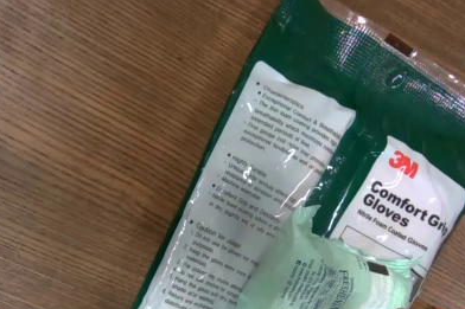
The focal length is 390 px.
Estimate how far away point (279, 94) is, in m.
0.175
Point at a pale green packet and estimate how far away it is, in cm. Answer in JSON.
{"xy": [322, 294], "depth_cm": 15.1}
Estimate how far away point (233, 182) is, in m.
0.178
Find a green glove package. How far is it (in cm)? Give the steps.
Location: (356, 134)
Opposite edges: (183, 201), (406, 307)
Size in the image = sqrt((406 - 183)^2 + (307 - 201)^2) = 247 px
Physical size: about 10.8 cm
Distance from the camera = focal length * physical size / size in the image = 390 * 10.8 / 247 = 17.1 cm
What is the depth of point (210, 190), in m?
0.178
